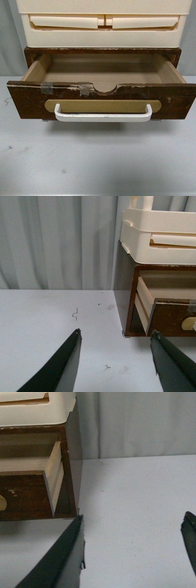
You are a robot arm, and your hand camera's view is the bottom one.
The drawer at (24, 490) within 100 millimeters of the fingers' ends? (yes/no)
no
